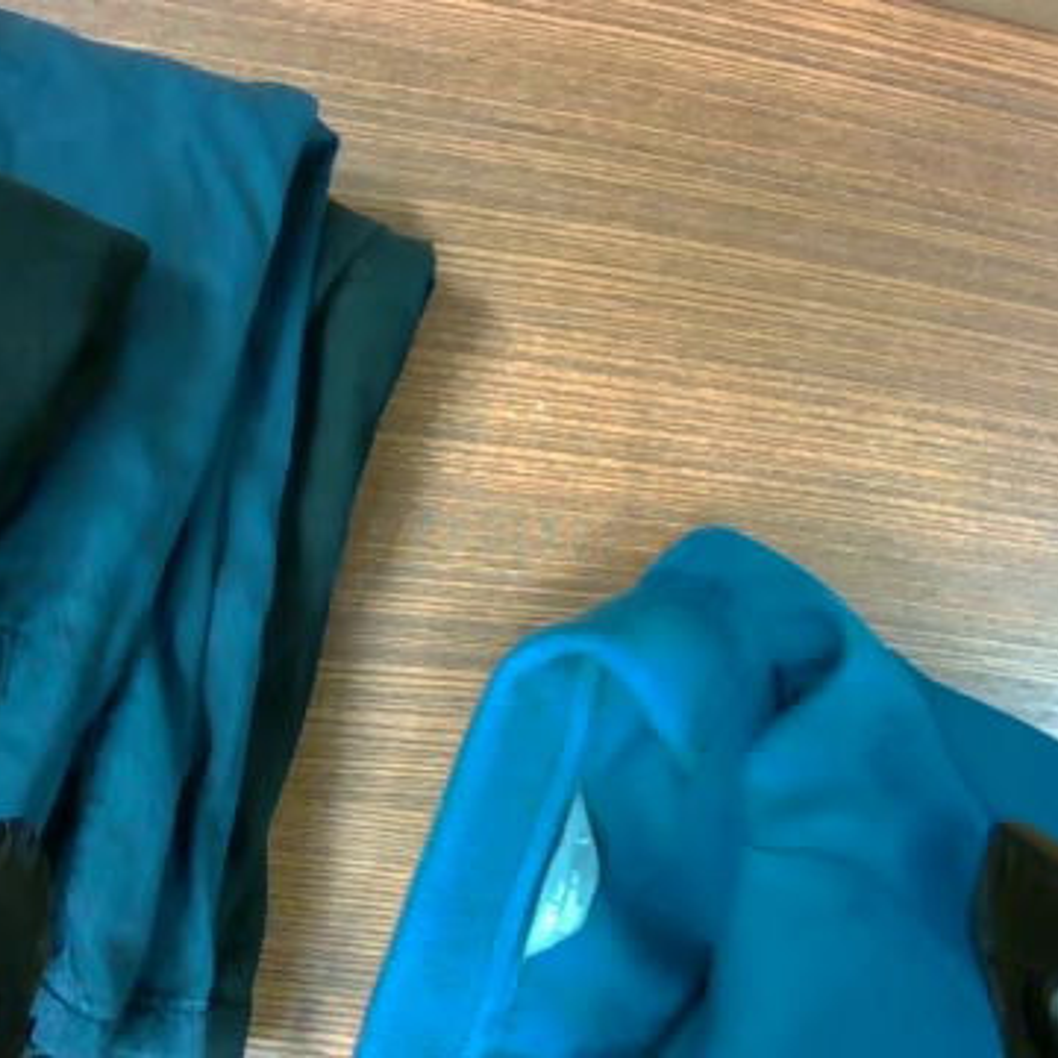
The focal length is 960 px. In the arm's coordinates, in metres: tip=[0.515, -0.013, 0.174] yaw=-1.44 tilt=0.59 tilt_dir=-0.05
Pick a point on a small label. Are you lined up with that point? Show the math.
Small label: at (565, 894)
Where the gripper would land: (437, 723)
Gap right in the picture: about 0.033 m
Gap up in the picture: about -0.042 m
Picture right, in the arm's axes = (cos(yaw), sin(yaw)) = (cos(-1.44), sin(-1.44)) = (0.130, -0.991)
Picture up, in the arm's axes = (-sin(yaw), cos(yaw)) = (0.991, 0.130)
Move = gap right * picture right + gap up * picture up = 0.033 * (0.130, -0.991) + (-0.042) * (0.991, 0.130) = (-0.037, -0.038) m
New position = tip + move = (0.515, -0.013) + (-0.037, -0.038) = (0.478, -0.051) m
Distance to move = sqrt((-0.037)^2 + (-0.038)^2) = 0.053 m
Lined up (within 0.02 m)? 0.053 >= 0.02, so no
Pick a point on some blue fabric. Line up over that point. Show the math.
Blue fabric: at (794, 780)
Where the gripper would land: (437, 723)
Gap right in the picture: about 0.094 m
Gap up in the picture: about -0.012 m
Picture right, in the arm's axes = (cos(yaw), sin(yaw)) = (cos(-1.44), sin(-1.44)) = (0.130, -0.991)
Picture up, in the arm's axes = (-sin(yaw), cos(yaw)) = (0.991, 0.130)
Move = gap right * picture right + gap up * picture up = 0.094 * (0.130, -0.991) + (-0.012) * (0.991, 0.130) = (0.000, -0.095) m
New position = tip + move = (0.515, -0.013) + (0.000, -0.095) = (0.515, -0.108) m
Distance to move = sqrt(0.000^2 + (-0.095)^2) = 0.095 m
Lined up to begin with (within 0.02 m)? 0.095 >= 0.02, so no
